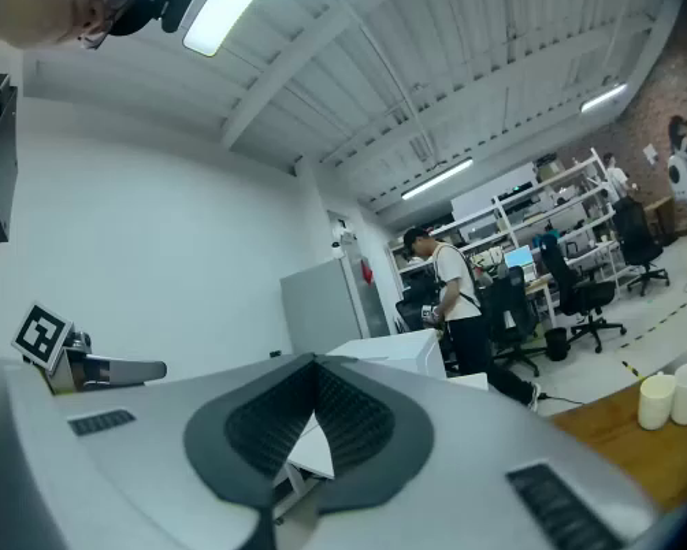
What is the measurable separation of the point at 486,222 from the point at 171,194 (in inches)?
197.90

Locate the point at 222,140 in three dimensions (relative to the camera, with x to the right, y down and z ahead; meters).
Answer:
(-1.008, -1.140, 1.340)

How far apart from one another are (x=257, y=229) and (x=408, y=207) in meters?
3.254

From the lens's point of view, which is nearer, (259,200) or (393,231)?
(259,200)

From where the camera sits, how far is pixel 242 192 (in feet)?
4.869

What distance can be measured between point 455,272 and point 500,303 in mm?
773

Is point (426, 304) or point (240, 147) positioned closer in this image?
point (240, 147)

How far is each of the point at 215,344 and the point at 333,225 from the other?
1510 mm

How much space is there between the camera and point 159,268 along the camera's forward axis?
85.3 centimetres

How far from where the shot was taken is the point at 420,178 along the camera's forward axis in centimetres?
351.2

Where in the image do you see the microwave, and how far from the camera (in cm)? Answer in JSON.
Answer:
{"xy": [403, 349], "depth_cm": 71.7}

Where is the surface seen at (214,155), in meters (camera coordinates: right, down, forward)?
(-1.047, -0.977, 1.315)

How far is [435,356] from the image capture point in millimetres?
773

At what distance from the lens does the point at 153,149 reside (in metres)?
0.889

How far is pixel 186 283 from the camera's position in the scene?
0.969 metres

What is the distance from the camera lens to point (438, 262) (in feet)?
4.840

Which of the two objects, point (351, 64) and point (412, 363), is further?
point (351, 64)

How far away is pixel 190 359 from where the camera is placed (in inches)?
34.69
